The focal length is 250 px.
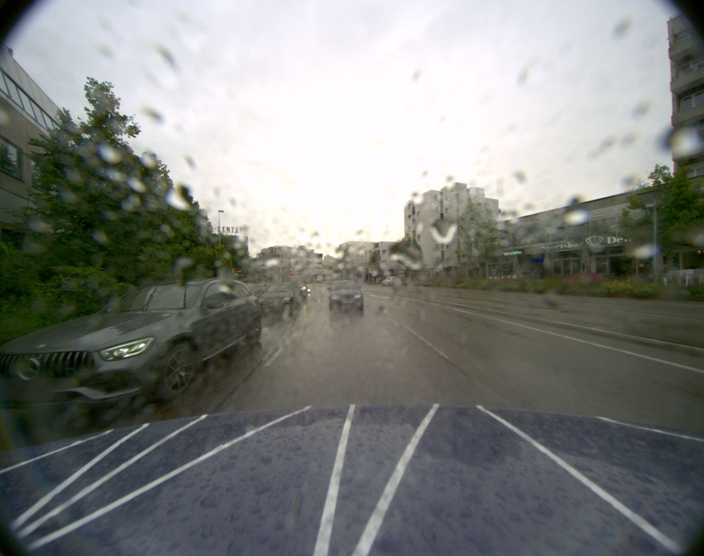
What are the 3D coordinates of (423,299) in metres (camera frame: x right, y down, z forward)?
(4.55, 1.23, 16.01)

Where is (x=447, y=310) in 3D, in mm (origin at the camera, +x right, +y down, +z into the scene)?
(4289, 1342, 11259)

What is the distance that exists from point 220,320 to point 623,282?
1791cm

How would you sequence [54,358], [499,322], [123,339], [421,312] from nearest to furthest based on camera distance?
[54,358]
[123,339]
[499,322]
[421,312]

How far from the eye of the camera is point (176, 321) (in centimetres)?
384

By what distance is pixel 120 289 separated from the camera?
7094 millimetres

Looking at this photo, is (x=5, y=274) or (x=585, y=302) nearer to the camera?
(x=5, y=274)

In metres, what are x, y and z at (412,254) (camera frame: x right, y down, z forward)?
(10.58, -4.62, 43.89)

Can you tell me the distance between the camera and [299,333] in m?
7.63

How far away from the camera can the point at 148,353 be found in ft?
9.67

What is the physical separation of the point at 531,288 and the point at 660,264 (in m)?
13.8

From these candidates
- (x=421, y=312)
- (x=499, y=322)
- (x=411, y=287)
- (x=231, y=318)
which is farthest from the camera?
(x=411, y=287)

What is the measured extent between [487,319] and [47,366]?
10001 millimetres

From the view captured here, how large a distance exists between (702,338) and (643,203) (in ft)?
64.3

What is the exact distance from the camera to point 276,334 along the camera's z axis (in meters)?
7.67

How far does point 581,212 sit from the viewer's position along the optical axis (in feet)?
80.8

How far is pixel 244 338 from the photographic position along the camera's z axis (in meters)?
6.58

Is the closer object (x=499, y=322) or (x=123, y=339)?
(x=123, y=339)

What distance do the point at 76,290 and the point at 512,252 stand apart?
35.9 metres

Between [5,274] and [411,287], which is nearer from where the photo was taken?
[5,274]

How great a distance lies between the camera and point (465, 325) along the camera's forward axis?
791 centimetres

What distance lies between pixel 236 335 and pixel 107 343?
7.75 feet

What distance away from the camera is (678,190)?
54.9ft
